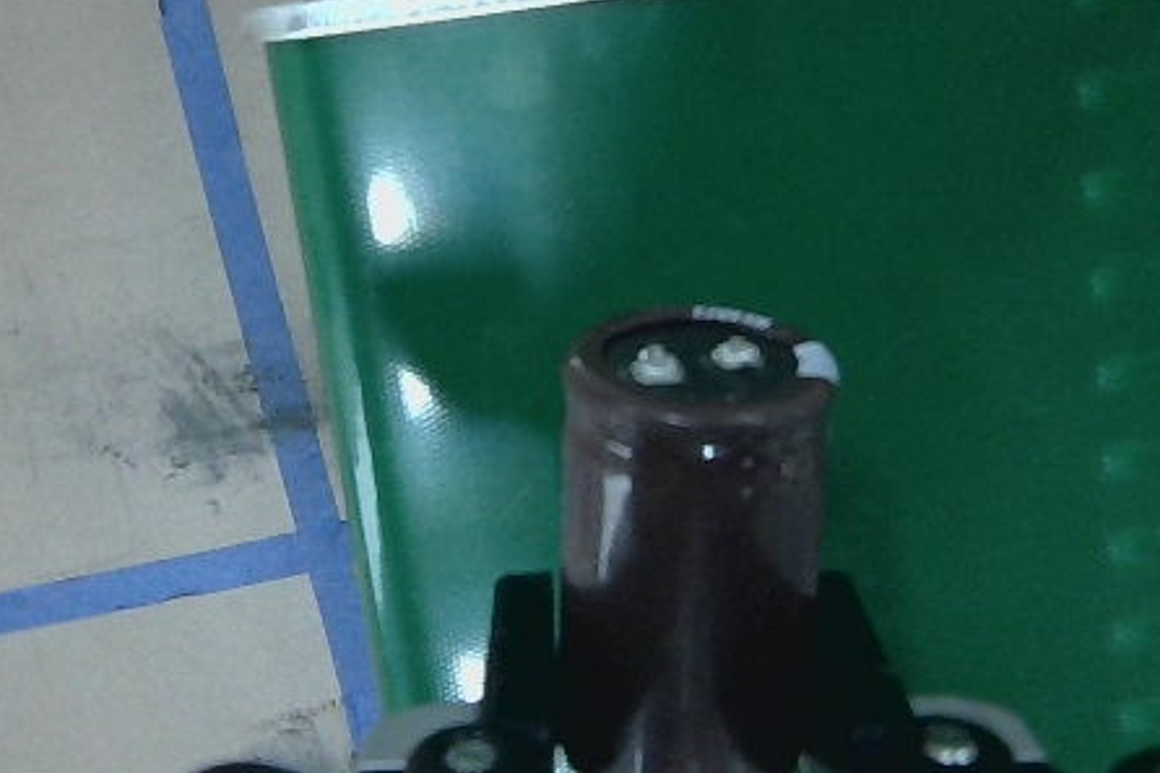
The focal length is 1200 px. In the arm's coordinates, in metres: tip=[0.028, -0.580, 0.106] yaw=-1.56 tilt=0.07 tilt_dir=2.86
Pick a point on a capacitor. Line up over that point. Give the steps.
Capacitor: pixel (693, 553)
Where the gripper would land: (669, 649)
Error right in the image ~ 0.000 m
Error up in the image ~ 0.025 m
Image right, in the arm's axes = (cos(yaw), sin(yaw)) = (cos(-1.56), sin(-1.56)) = (0.011, -1.000)
Image up, in the arm's axes = (-sin(yaw), cos(yaw)) = (1.000, 0.011)
Move = error right * image right + error up * image up = 0.000 * (0.011, -1.000) + 0.025 * (1.000, 0.011) = (0.025, 0.000) m
Goal = tip + move = (0.028, -0.580) + (0.025, 0.000) = (0.053, -0.580) m
Distance to move = sqrt(0.025**2 + 0.000**2) = 0.025 m
Lined up already (within 0.02 m)? 0.025 >= 0.02, so no
